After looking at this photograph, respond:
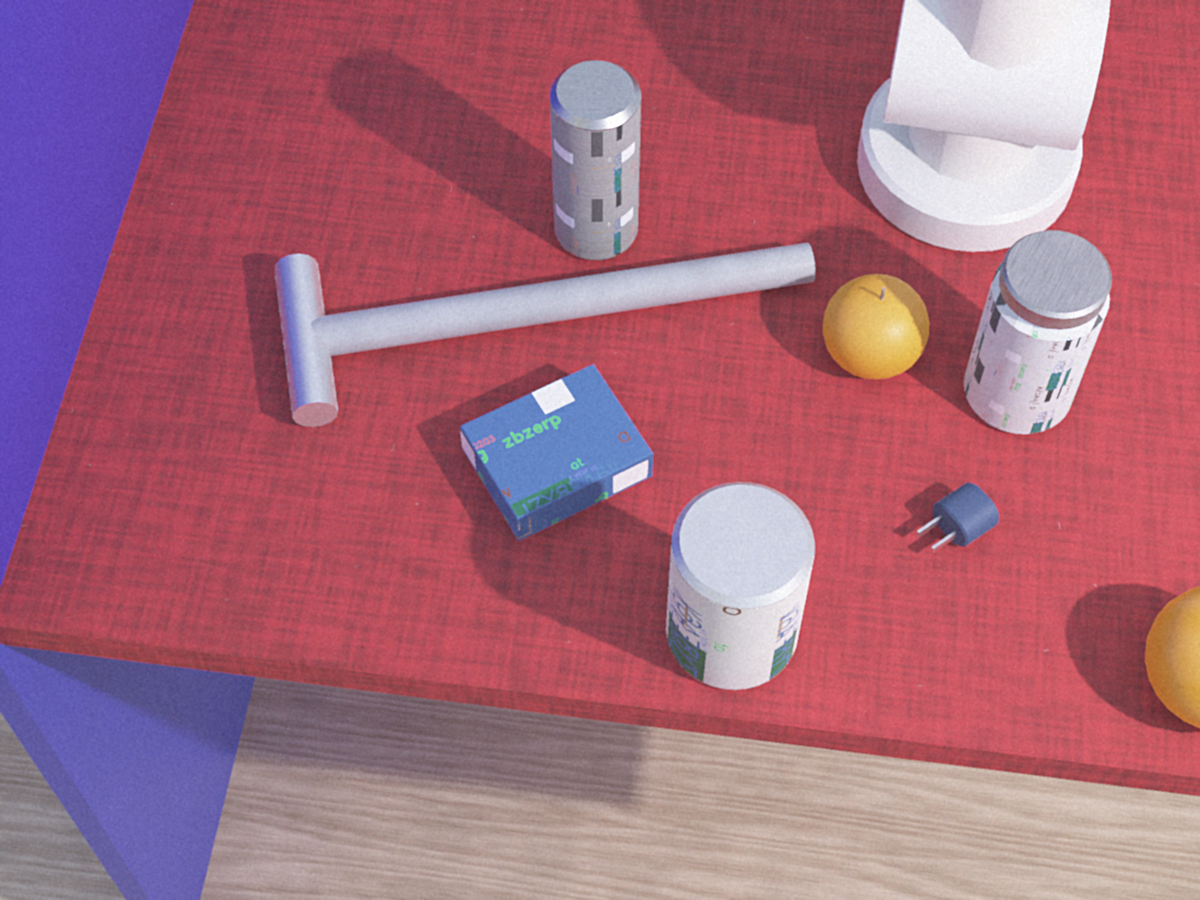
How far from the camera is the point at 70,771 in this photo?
127.8 cm

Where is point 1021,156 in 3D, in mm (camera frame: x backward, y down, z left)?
(-1210, -182, -262)

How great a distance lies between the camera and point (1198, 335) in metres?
1.204

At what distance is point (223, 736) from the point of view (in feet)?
5.487

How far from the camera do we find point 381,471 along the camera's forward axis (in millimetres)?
1155

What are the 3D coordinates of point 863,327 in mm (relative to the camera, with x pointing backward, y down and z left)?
(-1143, -72, -155)

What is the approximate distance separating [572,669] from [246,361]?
28.8 cm

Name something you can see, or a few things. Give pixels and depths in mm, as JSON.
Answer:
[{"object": "plug", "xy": [963, 516], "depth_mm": 1111}, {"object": "can", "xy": [595, 158], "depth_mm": 1142}]

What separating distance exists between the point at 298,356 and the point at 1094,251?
466 mm

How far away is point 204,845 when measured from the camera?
1651 mm

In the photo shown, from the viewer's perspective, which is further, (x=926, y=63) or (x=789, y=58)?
(x=789, y=58)

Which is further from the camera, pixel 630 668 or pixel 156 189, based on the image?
pixel 156 189

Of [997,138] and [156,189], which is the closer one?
[997,138]

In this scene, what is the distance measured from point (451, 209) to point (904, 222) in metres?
0.289

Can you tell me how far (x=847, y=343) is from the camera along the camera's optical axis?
1150 mm

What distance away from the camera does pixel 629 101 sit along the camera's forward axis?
1.126 metres

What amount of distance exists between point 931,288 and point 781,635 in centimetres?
29.5

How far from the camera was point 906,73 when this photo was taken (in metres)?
1.137
